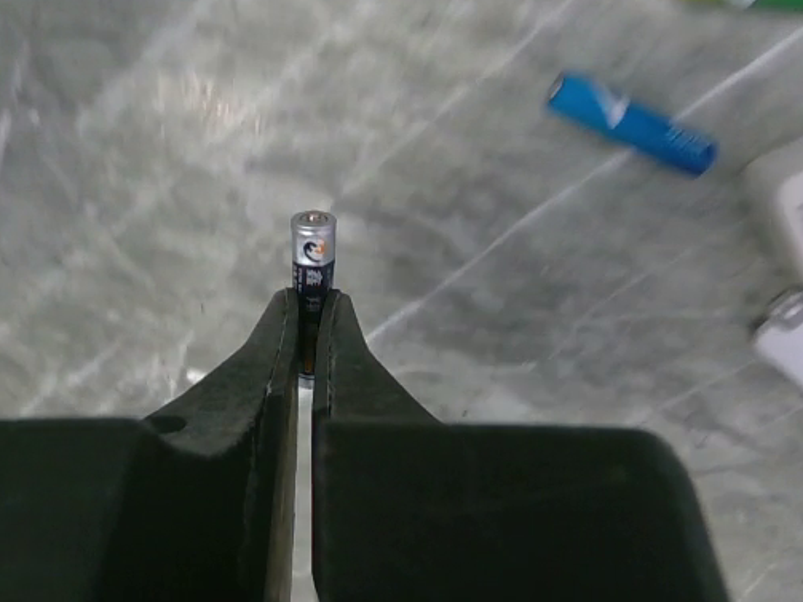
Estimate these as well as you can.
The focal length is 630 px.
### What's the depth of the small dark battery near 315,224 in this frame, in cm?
It's roughly 13.7 cm from the lens.

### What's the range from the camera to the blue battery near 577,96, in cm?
The camera is 15.5 cm from the blue battery near 577,96.

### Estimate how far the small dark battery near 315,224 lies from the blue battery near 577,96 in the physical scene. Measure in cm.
Looks like 7.4 cm.

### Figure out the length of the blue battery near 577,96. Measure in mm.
Roughly 44 mm at its longest.

